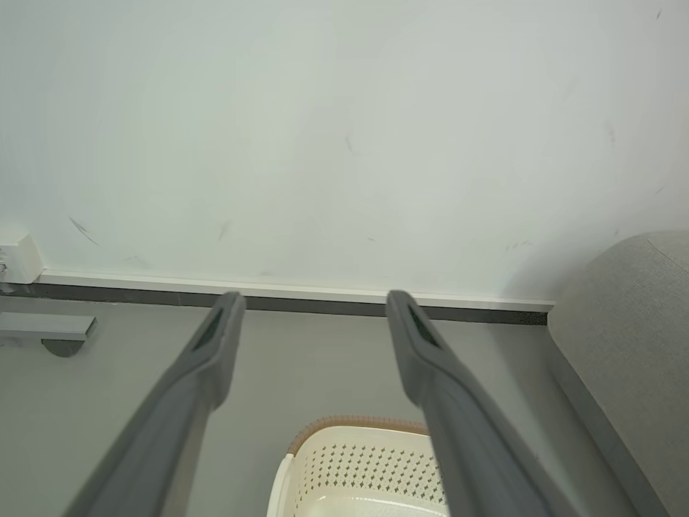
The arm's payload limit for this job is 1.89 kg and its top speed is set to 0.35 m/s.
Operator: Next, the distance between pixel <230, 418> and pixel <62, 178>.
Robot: Approx. 50.6 cm
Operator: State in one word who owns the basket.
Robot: Unknown
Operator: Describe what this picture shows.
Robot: Two grey gripper fingers extend over a grey floor with a cream perforated basket, in front of a scuffed white wall with a rounded grey upholstered object on the right.
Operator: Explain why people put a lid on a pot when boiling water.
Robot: A lid traps heat and steam, so the water boils faster and uses less energy.
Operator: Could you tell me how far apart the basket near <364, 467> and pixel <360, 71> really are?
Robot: Approx. 56.1 cm
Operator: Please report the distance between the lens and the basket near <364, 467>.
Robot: Approx. 46.9 cm
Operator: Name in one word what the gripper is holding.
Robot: Nothing
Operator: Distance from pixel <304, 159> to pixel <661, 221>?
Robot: Approx. 71.4 cm
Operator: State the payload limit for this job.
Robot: The payload limit is 1.89 kg.
